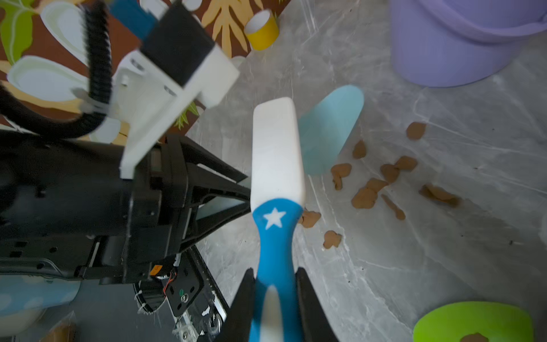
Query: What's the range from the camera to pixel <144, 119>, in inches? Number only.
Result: 4.4
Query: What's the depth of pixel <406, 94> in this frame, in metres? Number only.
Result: 0.319
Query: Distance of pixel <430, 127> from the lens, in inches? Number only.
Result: 11.2
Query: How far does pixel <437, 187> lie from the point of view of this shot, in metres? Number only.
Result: 0.252
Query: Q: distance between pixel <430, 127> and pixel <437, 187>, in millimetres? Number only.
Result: 88
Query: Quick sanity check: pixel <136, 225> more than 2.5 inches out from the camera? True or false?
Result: True
